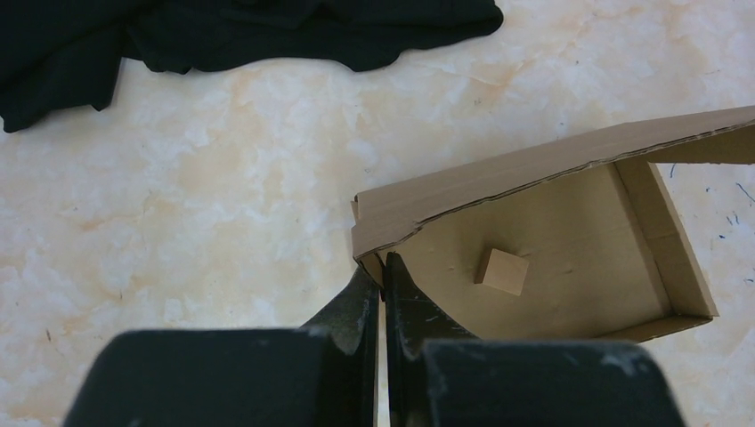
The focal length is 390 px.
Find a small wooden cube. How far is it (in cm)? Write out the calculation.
Pixel: (501, 271)
Opposite edges: (497, 288), (508, 252)
Size in pixels = sqrt((508 - 497)**2 + (288 - 252)**2) = 38 px
Actual size ~ 2.4 cm
Distance = focal length * actual size / size in pixels = 390 * 2.4 / 38 = 24.6 cm
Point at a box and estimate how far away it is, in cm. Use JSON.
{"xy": [562, 202], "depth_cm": 27.7}
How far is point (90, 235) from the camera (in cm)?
28.3
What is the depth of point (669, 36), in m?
0.304
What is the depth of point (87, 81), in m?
0.290
